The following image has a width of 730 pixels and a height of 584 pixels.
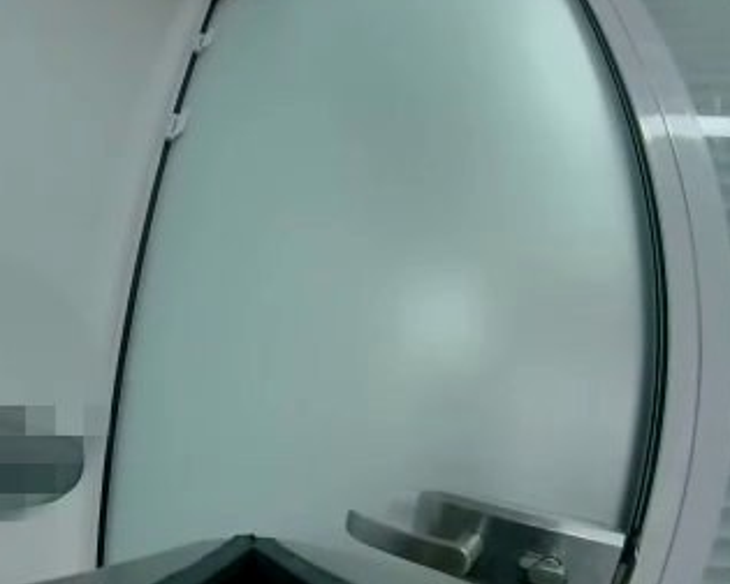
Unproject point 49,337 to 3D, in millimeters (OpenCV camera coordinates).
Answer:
(-708, 70, 587)

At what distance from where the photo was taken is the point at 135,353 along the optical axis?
0.614 metres

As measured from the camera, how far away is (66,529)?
20.15 inches

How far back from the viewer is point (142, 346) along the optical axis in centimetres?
60.7

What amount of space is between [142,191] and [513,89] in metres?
0.809

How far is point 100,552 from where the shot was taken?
0.499m

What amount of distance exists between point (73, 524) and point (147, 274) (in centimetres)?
66.8

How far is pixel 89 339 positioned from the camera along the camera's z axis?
0.650m

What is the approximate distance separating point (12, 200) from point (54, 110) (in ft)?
0.925

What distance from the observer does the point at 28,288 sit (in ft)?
1.882

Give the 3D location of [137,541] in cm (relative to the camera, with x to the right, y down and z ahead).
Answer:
(-41.6, 47.1, 45.9)

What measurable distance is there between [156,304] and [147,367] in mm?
131

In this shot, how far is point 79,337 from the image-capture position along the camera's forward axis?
2.093 feet

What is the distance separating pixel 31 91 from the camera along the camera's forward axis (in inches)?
25.26

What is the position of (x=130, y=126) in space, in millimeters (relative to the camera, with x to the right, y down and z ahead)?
(-597, -492, 808)

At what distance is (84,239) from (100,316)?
20.0cm

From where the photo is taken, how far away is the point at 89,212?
0.698 meters

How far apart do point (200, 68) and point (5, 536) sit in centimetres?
132.2
